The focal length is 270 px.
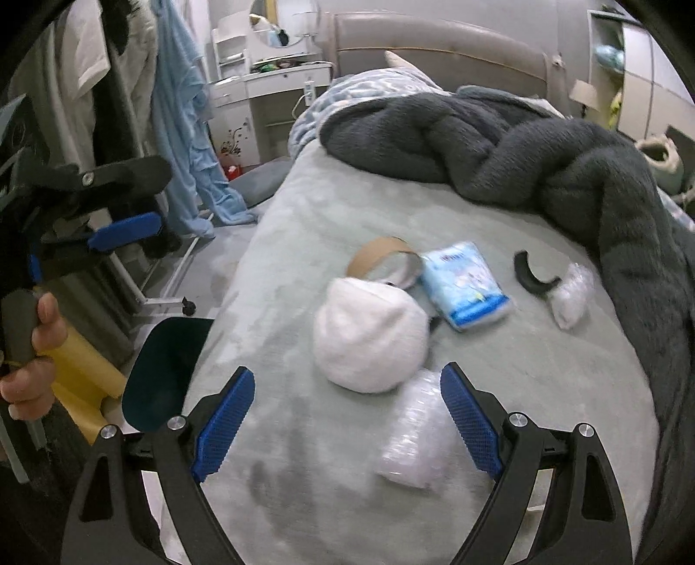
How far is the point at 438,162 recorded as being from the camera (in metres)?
0.333

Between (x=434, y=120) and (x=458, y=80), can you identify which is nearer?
(x=434, y=120)

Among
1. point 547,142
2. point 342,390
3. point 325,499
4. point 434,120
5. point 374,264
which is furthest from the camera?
point 434,120

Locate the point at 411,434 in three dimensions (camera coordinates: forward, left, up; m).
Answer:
(0.112, -0.031, -0.067)

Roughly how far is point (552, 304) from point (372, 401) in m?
0.167

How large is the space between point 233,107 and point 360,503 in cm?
173.3

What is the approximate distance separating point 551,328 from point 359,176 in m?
0.323

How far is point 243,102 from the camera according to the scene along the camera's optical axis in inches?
45.79

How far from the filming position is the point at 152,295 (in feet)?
2.794

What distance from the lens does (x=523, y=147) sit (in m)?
0.235

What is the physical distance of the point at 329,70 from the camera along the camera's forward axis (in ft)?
3.524

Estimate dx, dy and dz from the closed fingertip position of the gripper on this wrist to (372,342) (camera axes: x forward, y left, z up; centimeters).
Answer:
(0.1, -1.2, 1.2)

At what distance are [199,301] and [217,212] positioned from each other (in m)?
0.526

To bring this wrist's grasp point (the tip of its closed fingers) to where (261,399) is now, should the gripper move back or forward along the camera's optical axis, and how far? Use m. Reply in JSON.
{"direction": "forward", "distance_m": 0.025}

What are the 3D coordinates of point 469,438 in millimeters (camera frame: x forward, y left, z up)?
(78, -44, -52)

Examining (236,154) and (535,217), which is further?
(236,154)

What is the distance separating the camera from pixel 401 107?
28.5 centimetres

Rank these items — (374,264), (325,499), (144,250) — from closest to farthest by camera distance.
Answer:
(325,499) → (374,264) → (144,250)

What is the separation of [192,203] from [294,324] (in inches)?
41.78

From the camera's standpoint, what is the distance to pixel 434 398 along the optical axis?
0.403 feet

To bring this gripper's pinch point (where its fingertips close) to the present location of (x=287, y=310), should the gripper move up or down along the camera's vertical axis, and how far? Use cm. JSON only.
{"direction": "up", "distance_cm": 2.2}

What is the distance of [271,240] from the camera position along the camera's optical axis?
0.289m

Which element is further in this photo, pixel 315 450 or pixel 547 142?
pixel 547 142

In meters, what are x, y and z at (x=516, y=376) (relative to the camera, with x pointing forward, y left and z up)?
(0.149, -0.115, -0.057)

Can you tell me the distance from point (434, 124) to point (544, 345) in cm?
28.9

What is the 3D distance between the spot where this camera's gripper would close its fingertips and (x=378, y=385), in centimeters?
2.2

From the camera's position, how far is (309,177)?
400mm
